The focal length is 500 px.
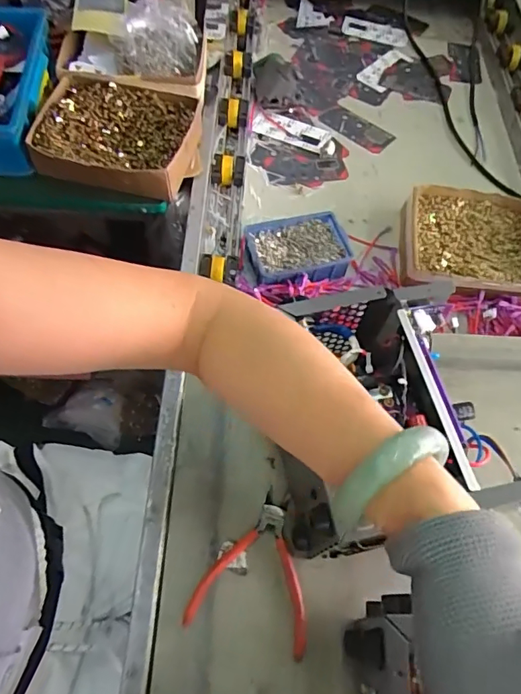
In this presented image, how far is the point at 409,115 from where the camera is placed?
0.994 meters

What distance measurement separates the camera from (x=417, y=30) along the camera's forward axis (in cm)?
117.0

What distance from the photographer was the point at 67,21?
827 millimetres

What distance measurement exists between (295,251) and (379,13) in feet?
2.633

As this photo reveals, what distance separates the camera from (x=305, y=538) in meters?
0.479

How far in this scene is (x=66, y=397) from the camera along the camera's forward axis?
1.325m

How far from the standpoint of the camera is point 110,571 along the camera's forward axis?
0.576 m

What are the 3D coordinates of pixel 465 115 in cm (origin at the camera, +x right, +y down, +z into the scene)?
(41.1, -46.4, 99.6)

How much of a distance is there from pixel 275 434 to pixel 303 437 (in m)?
0.023

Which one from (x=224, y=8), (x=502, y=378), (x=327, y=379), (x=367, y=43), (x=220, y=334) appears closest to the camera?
(x=327, y=379)

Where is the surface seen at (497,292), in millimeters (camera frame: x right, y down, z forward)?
(353, -81, 739)

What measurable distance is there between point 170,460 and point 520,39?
3.690 feet

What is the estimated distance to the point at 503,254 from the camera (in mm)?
783

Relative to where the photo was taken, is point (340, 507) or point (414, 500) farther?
point (340, 507)

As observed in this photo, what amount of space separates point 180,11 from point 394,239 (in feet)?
1.659

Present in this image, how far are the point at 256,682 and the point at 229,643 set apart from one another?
38mm

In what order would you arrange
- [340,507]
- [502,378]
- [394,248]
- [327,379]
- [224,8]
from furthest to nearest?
[224,8] → [394,248] → [502,378] → [327,379] → [340,507]

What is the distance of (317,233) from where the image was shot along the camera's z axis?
76.1cm

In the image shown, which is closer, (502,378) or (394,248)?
(502,378)

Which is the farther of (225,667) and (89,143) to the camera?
(89,143)

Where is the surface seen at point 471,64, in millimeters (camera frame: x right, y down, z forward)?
(453, -607, 1065)

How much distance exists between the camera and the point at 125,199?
727mm

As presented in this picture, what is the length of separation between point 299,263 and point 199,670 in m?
0.520
